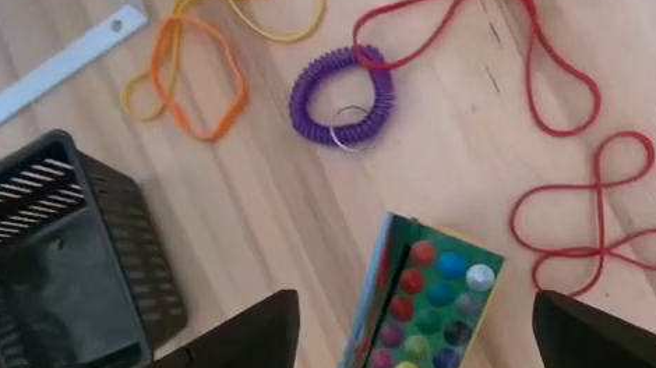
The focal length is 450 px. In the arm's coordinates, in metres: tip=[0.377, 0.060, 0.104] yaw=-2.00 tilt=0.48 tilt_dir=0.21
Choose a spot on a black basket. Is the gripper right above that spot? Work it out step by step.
Black basket: at (50, 279)
Going straight down, the gripper lands at: (430, 307)
Error right in the picture ≈ -0.238 m
Error up in the picture ≈ -0.002 m
Picture right, in the arm's axes = (cos(yaw), sin(yaw)) = (cos(-2.00), sin(-2.00)) = (-0.416, -0.909)
Picture up, in the arm's axes = (-sin(yaw), cos(yaw)) = (0.909, -0.416)
Move = error right × picture right + error up × picture up = -0.238 × (-0.416, -0.909) + (-0.002) × (0.909, -0.416) = (0.097, 0.217) m
New position = tip + move = (0.377, 0.060) + (0.097, 0.217) = (0.474, 0.277) m
Length of the move = √(0.097² + 0.217²) = 0.238 m
Lined up (within 0.02 m)? 0.238 ≥ 0.02, so no
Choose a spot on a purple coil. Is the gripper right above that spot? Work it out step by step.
Purple coil: at (355, 133)
Going straight down, the gripper lands at: (430, 307)
Error right in the picture ≈ -0.053 m
Error up in the picture ≈ 0.072 m
Picture right, in the arm's axes = (cos(yaw), sin(yaw)) = (cos(-2.00), sin(-2.00)) = (-0.416, -0.909)
Picture up, in the arm's axes = (-sin(yaw), cos(yaw)) = (0.909, -0.416)
Move = error right × picture right + error up × picture up = -0.053 × (-0.416, -0.909) + 0.072 × (0.909, -0.416) = (0.087, 0.018) m
New position = tip + move = (0.377, 0.060) + (0.087, 0.018) = (0.464, 0.078) m
Length of the move = √(0.087² + 0.018²) = 0.089 m
Lined up (within 0.02 m)? 0.089 ≥ 0.02, so no
